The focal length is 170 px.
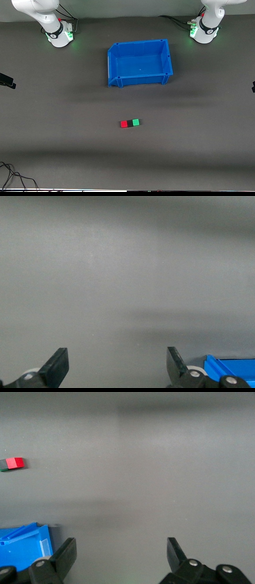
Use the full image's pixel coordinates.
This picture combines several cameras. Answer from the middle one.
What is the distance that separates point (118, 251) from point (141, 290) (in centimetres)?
14.7

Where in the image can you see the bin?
(236, 373)

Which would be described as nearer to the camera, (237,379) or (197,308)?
(237,379)

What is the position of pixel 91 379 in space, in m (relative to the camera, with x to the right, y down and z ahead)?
(-0.131, 0.318, 0.605)

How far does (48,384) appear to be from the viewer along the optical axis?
117mm

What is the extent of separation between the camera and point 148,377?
0.60 meters

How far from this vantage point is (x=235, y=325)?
0.58 m

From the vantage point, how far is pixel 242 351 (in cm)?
59.1

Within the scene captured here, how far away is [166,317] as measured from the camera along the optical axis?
57.7 centimetres

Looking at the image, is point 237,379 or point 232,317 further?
point 232,317

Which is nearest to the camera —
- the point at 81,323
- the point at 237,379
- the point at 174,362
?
the point at 237,379

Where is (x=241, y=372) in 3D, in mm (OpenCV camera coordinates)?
(344, 243, 498)

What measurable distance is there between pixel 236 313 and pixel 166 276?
0.914 feet

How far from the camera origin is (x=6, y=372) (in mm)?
600

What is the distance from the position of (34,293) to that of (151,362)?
0.47m

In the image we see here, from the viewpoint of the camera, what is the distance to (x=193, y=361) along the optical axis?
595mm

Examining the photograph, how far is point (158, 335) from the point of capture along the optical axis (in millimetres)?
585

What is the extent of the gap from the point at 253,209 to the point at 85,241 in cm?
54.6
